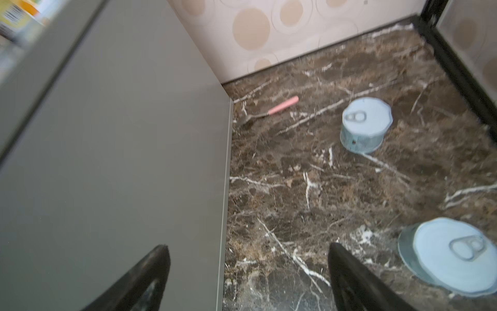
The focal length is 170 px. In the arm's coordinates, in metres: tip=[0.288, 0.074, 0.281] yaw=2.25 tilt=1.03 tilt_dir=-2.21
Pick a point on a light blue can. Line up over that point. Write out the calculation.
Light blue can: at (366, 117)
Going straight down, the gripper lands at: (304, 255)
Offset right in the image ≈ 0.145 m
Offset up in the image ≈ 0.198 m
Image right, in the arm's axes = (cos(yaw), sin(yaw)) = (cos(2.25), sin(2.25)) = (-0.628, 0.778)
Image up, in the arm's axes = (-sin(yaw), cos(yaw)) = (-0.778, -0.628)
Move = offset right × image right + offset up × image up = 0.145 × (-0.628, 0.778) + 0.198 × (-0.778, -0.628) = (-0.245, -0.012) m
Goal = tip + move = (0.288, 0.074) + (-0.245, -0.012) = (0.043, 0.062) m
Distance to move = √((-0.245)² + (-0.012)²) = 0.245 m
Already lined up (within 0.02 m)? 0.245 ≥ 0.02, so no
